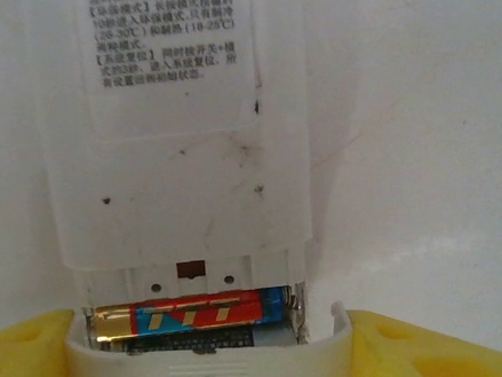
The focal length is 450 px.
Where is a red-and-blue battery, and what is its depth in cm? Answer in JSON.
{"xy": [241, 307], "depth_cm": 9.2}
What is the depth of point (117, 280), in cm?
8.9
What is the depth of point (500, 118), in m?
0.108
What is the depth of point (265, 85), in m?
0.085
